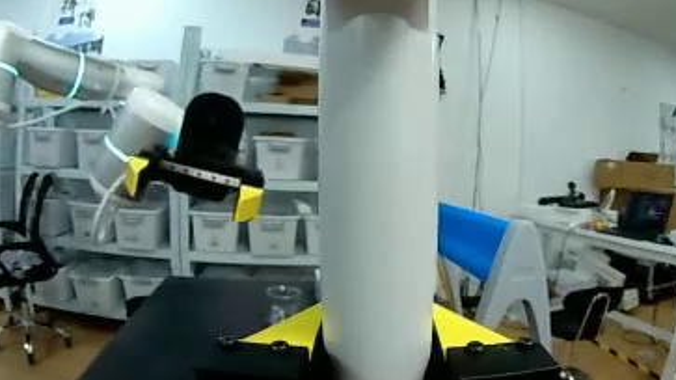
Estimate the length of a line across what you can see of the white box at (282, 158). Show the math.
Real span ≈ 25.8 cm
Edges: (257, 158), (304, 158)
Span in pixels = 304 - 257 = 47 px
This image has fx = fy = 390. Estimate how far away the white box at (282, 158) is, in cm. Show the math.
Distance = focal length × real span / span in pixels = 390 × 25.8 / 47 = 214.1 cm
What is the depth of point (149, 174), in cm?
33.9
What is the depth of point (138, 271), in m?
1.99
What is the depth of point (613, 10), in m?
3.08
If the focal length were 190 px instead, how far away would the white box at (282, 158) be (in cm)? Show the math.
Distance = focal length × real span / span in pixels = 190 × 25.8 / 47 = 104.3 cm
